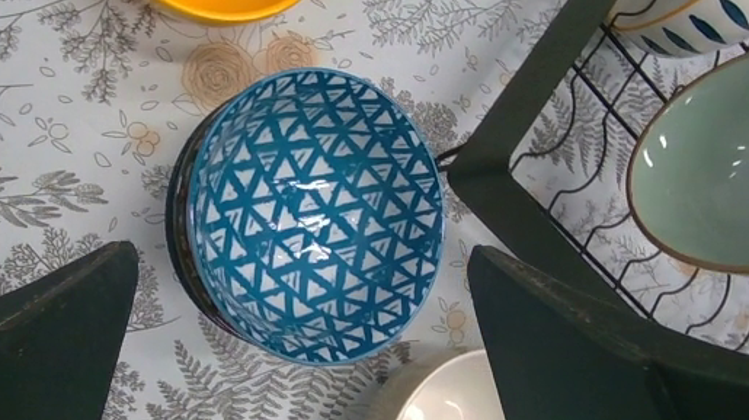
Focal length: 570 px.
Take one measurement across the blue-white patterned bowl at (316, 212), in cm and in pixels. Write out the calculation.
Physical size ≈ 11.5 cm
Edge pixels: (317, 70), (317, 364)
Size in pixels = 364 - 70 = 294 px
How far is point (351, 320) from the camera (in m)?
0.246
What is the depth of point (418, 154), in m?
0.254
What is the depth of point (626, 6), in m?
0.384
